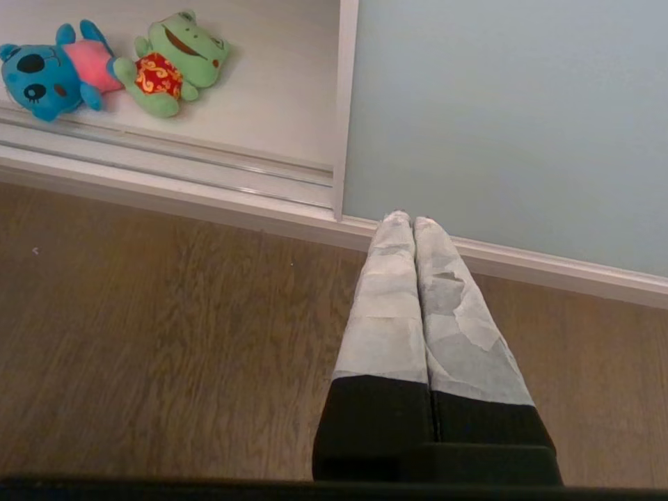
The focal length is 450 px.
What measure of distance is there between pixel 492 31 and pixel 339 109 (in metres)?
0.17

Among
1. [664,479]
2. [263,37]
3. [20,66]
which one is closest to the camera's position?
[664,479]

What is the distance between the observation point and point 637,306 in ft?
2.34

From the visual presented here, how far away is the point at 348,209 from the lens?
66.7 cm

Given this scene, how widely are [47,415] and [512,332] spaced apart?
68.3cm

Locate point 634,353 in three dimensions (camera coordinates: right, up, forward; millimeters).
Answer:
(484, -166, 683)

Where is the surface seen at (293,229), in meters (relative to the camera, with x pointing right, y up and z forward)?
(-0.065, 0.035, 0.737)

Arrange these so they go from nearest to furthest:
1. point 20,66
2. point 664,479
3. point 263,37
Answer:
point 664,479 < point 20,66 < point 263,37

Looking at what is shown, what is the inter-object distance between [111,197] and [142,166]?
0.09m

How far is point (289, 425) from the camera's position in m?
0.64

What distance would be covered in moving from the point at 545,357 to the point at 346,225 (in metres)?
0.37

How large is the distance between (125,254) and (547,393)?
691mm

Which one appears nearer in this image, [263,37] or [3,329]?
[3,329]

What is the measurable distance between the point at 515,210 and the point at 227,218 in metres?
0.45

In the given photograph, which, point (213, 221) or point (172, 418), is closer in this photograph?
point (172, 418)

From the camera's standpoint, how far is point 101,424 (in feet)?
2.08

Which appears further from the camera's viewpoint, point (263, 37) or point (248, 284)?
point (263, 37)

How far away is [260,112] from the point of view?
75.6 centimetres

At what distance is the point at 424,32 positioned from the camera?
39.8 centimetres

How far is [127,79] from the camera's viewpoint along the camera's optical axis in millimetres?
702

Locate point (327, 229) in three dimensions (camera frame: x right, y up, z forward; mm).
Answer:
(-9, 34, 718)

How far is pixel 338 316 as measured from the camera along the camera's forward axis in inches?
27.58

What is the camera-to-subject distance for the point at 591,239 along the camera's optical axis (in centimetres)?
61.2
